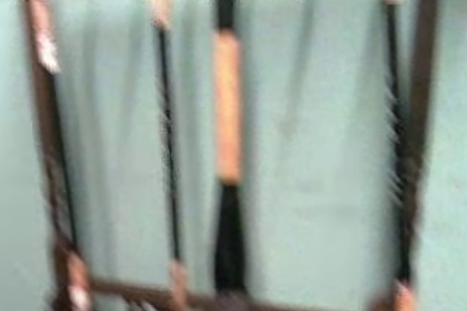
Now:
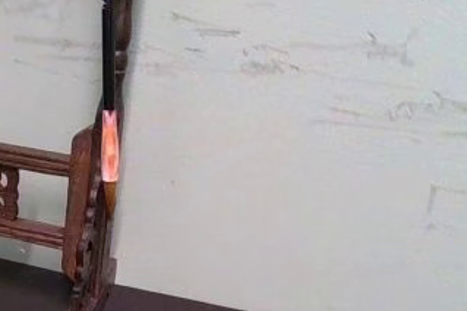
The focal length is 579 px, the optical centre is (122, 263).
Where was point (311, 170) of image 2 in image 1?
out of view
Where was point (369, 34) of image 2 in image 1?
out of view
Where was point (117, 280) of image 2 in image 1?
out of view
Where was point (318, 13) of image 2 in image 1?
out of view
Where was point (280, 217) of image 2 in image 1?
out of view
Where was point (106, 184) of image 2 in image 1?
out of view
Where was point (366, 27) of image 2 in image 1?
out of view
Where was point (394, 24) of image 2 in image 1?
out of view
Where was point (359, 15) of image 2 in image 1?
out of view
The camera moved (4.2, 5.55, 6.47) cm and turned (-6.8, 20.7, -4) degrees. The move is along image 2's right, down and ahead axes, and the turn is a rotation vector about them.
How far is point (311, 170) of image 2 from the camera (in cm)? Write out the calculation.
Same point in image 1: out of view, so can't triangulate
Depth ≈ 34.2 cm
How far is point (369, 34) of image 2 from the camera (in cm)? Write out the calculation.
Same point in image 1: out of view, so can't triangulate
Depth ≈ 30.4 cm
